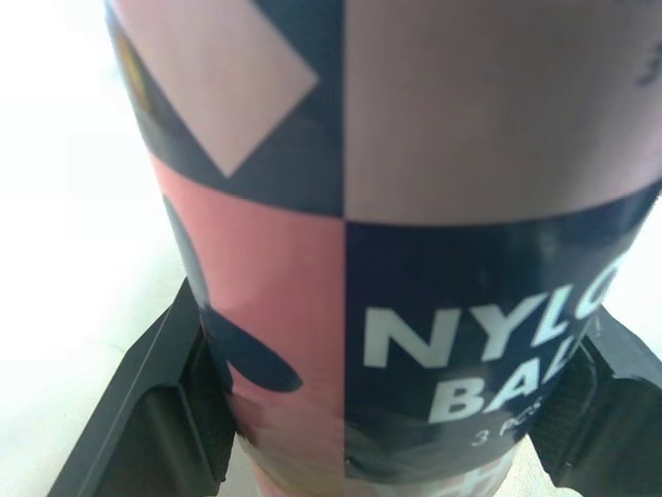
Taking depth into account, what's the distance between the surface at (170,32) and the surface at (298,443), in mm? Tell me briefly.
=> Estimated: 56 mm.
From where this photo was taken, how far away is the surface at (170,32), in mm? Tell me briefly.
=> 42 mm, roughly.
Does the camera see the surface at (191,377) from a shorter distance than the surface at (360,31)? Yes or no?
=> no
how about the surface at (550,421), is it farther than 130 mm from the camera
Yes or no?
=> no
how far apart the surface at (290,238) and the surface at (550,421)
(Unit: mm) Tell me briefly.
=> Close to 53 mm.
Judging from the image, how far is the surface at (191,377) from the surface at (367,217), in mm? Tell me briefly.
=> Somewhere around 36 mm.
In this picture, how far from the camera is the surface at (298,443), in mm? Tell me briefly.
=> Somewhere near 61 mm.
